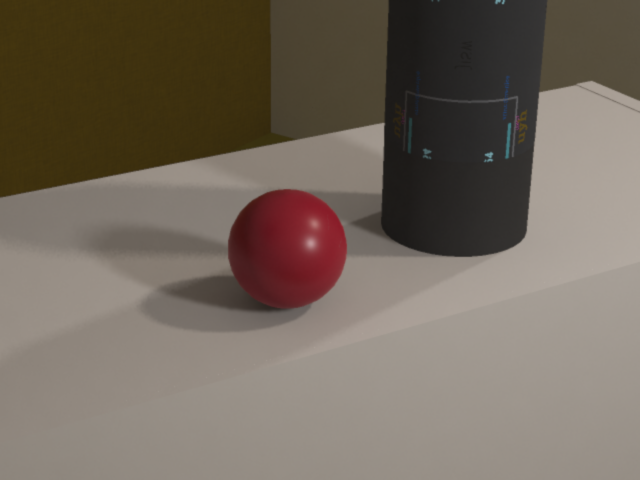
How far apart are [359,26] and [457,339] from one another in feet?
11.800

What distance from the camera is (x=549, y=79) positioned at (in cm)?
368.7

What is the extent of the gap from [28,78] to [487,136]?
304.8 centimetres

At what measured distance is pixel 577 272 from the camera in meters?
0.503

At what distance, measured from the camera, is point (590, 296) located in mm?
506

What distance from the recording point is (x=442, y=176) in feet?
1.645

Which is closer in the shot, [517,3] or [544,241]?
[517,3]

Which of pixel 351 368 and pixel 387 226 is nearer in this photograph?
pixel 351 368

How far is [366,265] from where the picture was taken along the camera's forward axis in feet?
1.662

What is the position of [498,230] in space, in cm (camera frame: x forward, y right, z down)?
(51.4, 7.0, -0.4)

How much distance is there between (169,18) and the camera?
379.7 cm

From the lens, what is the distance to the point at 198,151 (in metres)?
4.071

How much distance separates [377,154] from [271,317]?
6.52 inches

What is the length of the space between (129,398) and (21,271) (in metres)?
0.103

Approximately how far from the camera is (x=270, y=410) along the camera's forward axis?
1.458ft

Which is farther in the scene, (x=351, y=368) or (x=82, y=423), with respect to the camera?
(x=351, y=368)

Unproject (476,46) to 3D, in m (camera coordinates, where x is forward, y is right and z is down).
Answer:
(0.478, 0.057, -0.071)
